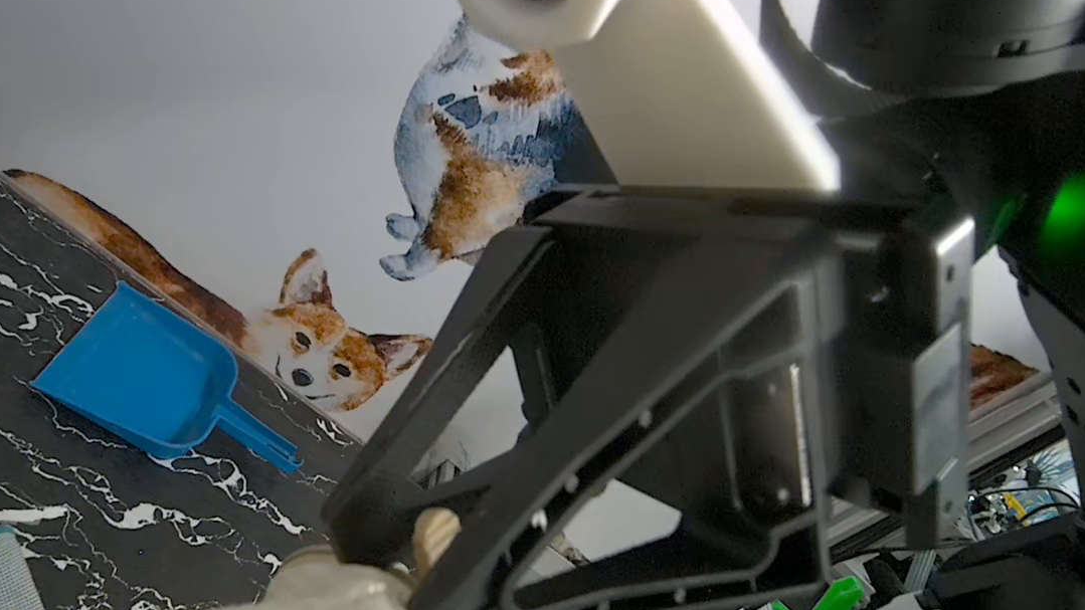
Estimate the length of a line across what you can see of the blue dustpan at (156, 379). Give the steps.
True size ≈ 18.8 cm
Edges: (75, 334), (300, 460)
Apparent size = √((300 − 75)² + (460 − 334)²) = 258 px
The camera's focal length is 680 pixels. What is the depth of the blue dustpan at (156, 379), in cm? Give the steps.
Depth = focal length × true size ÷ apparent size = 680 × 18.8 ÷ 258 = 49.6 cm
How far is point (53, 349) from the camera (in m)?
0.479
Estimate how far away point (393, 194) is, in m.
0.575
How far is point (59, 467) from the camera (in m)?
0.433
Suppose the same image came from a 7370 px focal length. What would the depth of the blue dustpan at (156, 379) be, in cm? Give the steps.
Depth = focal length × true size ÷ apparent size = 7370 × 18.8 ÷ 258 = 537.0 cm
